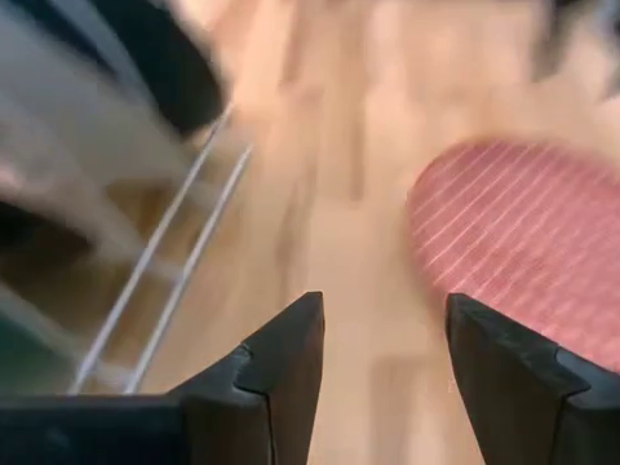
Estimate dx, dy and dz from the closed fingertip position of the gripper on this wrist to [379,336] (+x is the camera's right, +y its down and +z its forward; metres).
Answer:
(0.026, 0.049, 0.167)

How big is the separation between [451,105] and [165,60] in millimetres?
282

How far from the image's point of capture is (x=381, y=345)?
0.272m

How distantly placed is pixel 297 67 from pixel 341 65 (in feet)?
0.161

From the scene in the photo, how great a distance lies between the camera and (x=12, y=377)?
10.16 inches

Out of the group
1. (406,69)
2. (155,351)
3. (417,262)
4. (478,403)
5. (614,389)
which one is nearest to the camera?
(614,389)

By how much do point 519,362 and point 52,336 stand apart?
289mm

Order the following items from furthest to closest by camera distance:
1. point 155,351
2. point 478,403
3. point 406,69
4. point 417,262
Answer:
point 406,69 → point 417,262 → point 155,351 → point 478,403

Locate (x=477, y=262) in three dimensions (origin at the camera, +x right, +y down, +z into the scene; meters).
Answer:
(0.128, 0.023, 0.310)

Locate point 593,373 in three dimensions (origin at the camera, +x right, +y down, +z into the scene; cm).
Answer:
(4.4, 2.2, 6.0)

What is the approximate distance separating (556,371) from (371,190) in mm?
297

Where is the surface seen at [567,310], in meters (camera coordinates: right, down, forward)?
(0.187, 0.057, 0.286)

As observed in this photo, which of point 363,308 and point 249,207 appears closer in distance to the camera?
point 363,308

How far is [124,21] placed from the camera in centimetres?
25.0

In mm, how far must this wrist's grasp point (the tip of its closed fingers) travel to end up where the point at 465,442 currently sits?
179

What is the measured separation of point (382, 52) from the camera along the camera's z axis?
48.4cm

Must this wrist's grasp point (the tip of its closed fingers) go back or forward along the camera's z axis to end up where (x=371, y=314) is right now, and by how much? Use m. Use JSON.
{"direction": "forward", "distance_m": 0.177}

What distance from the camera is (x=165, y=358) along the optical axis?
0.267m

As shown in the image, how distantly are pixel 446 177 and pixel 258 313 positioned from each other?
7.94 inches

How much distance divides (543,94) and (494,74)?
0.195ft

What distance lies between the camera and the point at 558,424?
2.23 inches

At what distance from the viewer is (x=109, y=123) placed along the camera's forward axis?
26.8 cm

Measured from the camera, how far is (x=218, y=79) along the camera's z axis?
323 mm

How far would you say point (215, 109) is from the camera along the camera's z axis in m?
0.331

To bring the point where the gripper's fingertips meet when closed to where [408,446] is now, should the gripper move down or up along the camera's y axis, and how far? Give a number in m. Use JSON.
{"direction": "down", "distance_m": 0.103}

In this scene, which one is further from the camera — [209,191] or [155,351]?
[209,191]
